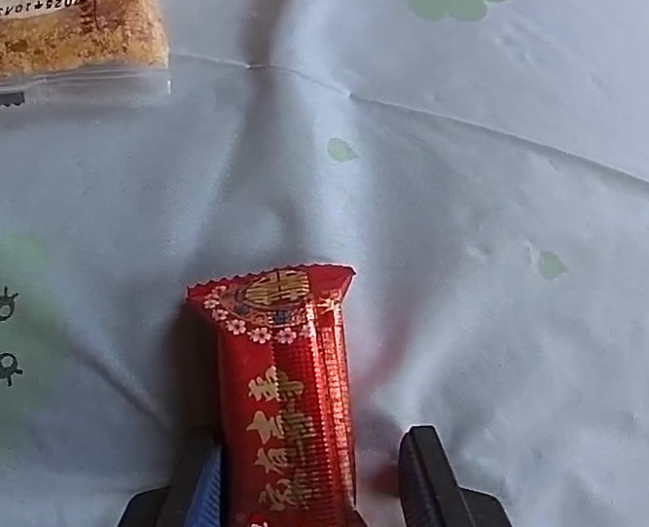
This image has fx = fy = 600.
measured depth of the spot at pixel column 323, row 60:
16 cm.
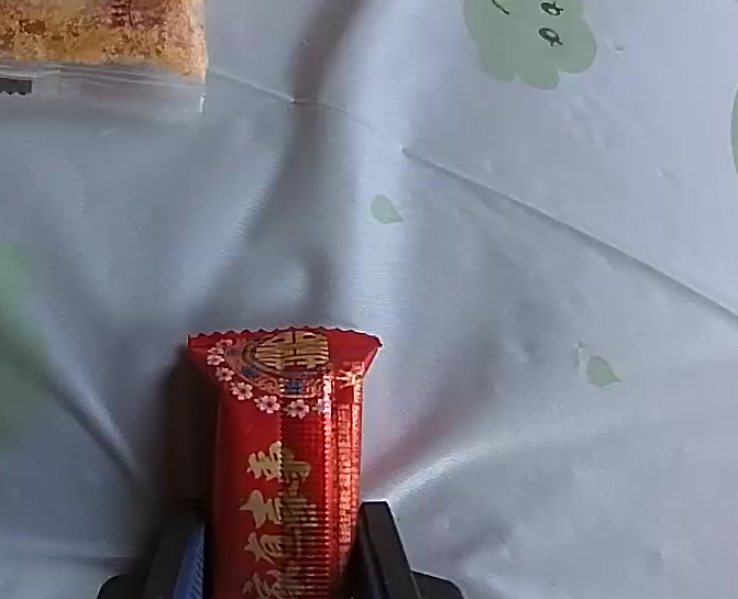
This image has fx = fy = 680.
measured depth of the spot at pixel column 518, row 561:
13 cm.
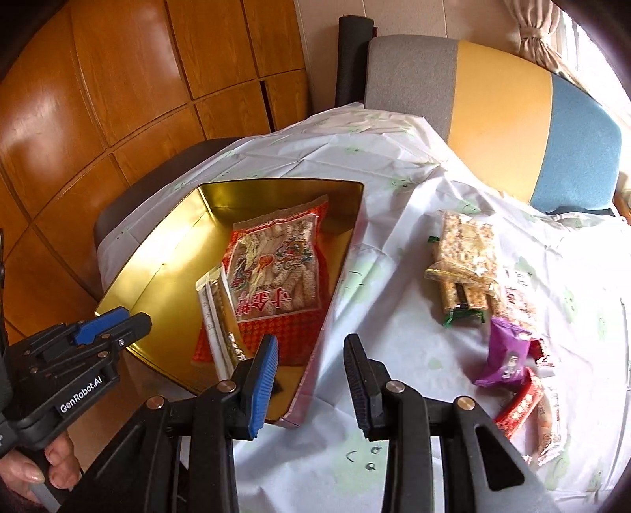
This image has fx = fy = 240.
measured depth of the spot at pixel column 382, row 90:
73 cm.
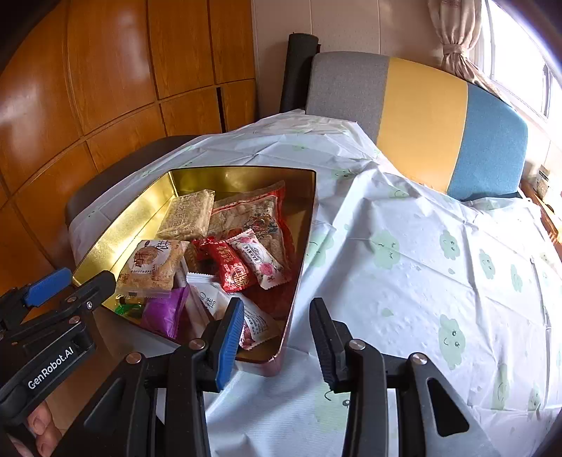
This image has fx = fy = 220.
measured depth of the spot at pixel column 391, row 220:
30 cm.
